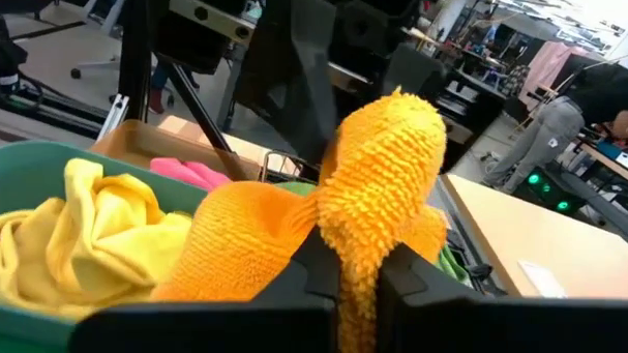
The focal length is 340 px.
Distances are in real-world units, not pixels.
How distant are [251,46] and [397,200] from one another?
11.8 centimetres

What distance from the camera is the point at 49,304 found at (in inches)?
11.93

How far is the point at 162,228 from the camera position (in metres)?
0.347

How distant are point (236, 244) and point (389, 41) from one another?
133 mm

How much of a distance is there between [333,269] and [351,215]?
0.016 m

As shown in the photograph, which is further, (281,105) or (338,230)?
(281,105)

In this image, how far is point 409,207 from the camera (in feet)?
0.286

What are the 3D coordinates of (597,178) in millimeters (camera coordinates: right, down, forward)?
(2645, 20, 3180)

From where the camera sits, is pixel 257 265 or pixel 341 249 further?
pixel 257 265

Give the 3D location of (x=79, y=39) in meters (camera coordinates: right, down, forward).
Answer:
(-2.021, -1.175, 2.825)

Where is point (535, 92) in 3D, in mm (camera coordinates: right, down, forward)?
(2742, -1037, 4212)

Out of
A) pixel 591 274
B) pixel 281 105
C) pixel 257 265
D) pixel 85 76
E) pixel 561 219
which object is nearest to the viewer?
pixel 257 265

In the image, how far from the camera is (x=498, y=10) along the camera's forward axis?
486.5 cm

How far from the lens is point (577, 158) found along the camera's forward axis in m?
3.329

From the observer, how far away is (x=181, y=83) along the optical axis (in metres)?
0.574

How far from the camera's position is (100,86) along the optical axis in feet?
7.630

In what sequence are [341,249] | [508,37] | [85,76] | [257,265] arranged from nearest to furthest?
1. [341,249]
2. [257,265]
3. [85,76]
4. [508,37]

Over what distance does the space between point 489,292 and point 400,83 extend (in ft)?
2.219

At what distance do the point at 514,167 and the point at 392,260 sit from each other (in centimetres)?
402.9

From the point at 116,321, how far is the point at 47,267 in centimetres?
38.8

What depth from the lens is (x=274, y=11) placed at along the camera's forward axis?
6.15 inches

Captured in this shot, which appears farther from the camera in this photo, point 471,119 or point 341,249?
point 471,119

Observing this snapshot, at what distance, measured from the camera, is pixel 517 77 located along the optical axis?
4.739 m
